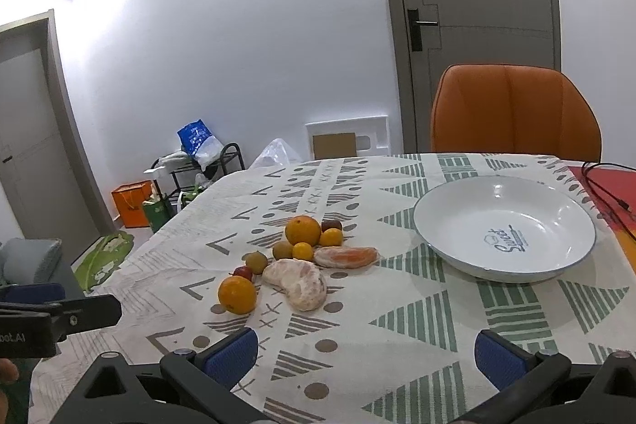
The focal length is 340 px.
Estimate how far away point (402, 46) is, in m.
1.521
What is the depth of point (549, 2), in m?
1.211
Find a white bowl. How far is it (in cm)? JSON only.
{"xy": [505, 229], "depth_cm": 38.3}
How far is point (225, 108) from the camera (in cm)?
183.1
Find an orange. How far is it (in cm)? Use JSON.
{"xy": [236, 293], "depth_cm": 31.4}
